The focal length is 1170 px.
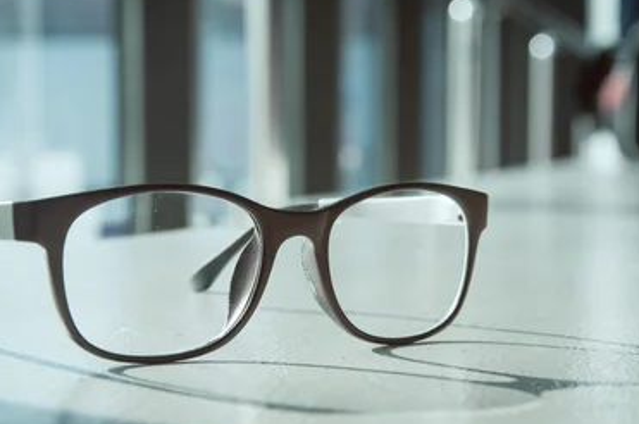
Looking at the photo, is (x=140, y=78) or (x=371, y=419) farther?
(x=140, y=78)

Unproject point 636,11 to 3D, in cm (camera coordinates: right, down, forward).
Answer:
(110, -70, 412)

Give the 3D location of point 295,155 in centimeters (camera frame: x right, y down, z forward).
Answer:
(-5, -11, 233)

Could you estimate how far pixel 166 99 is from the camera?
1.61 metres

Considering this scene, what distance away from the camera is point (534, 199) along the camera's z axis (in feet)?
6.44

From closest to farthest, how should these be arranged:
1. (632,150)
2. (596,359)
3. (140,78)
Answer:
1. (596,359)
2. (140,78)
3. (632,150)

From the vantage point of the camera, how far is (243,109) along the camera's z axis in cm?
156

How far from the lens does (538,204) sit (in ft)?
5.96

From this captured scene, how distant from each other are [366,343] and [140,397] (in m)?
0.14

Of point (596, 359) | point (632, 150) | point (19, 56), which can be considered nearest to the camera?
point (596, 359)

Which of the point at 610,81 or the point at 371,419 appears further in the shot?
the point at 610,81

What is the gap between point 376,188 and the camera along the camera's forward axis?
504 millimetres

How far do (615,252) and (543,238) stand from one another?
139mm

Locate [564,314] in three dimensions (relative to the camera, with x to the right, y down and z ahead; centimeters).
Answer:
(12, 5, 60)

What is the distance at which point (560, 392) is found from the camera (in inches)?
15.6

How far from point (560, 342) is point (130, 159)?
1.16 m

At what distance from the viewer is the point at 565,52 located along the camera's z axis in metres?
4.67

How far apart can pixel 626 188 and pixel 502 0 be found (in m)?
1.20

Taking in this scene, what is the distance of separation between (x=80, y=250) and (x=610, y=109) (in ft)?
10.8

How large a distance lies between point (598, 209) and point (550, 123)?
2.46 metres

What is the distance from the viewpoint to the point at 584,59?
480 centimetres

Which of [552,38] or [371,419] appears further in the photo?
[552,38]

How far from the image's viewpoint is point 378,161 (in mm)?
2972
